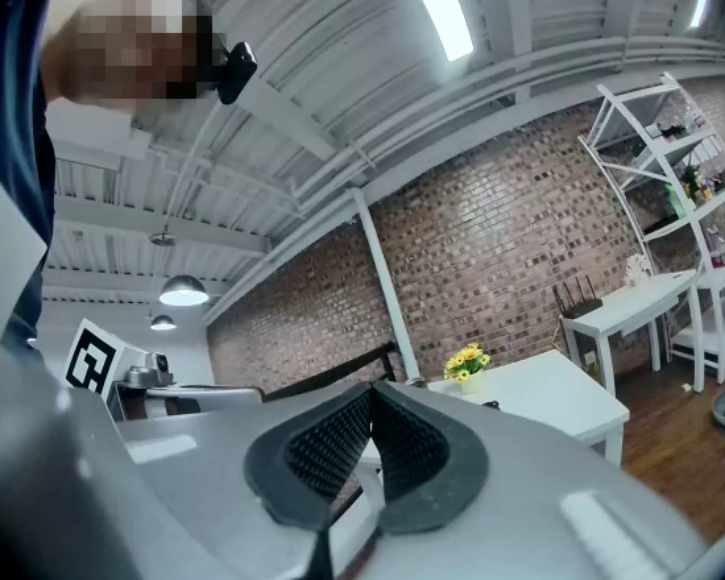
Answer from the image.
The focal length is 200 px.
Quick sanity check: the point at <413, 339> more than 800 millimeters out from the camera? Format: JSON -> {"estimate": true}
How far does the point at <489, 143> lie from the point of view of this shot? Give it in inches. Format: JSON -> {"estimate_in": 51.0}
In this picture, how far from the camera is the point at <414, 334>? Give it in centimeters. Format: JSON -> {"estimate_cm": 167.2}
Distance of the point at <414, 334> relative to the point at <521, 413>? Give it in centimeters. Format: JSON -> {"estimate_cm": 126.2}
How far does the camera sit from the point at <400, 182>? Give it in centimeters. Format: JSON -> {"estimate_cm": 176.6}
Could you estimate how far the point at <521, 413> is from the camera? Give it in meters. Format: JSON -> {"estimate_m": 0.410}
